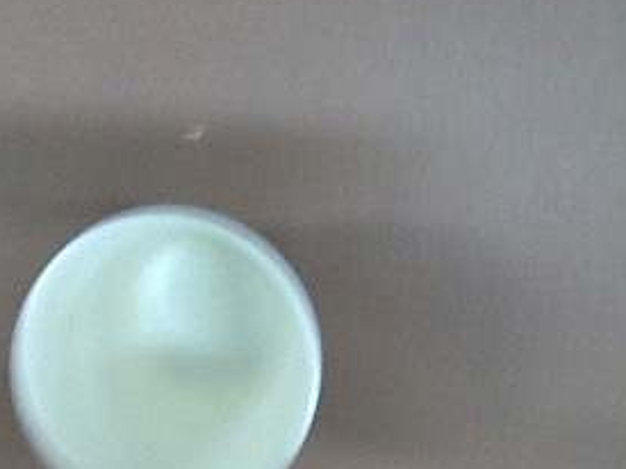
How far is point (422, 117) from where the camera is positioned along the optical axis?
28.5 centimetres

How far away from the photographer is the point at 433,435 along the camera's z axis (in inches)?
11.54

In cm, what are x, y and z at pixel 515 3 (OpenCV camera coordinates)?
(6.1, -7.1, 28.2)

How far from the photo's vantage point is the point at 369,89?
285 mm

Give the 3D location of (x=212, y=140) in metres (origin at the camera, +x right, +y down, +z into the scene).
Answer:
(-0.033, -0.031, 0.288)

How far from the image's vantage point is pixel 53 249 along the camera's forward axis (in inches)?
11.52

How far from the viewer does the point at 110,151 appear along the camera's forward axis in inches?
11.39

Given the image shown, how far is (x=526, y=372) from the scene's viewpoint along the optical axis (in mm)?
290

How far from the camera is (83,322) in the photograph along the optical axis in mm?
232

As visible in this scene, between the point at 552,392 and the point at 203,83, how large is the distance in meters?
0.148

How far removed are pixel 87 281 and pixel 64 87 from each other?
9.2cm

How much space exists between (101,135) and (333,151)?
0.253 feet

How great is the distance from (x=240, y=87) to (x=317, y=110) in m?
0.026

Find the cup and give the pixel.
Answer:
(165, 363)

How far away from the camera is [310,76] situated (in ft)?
0.936
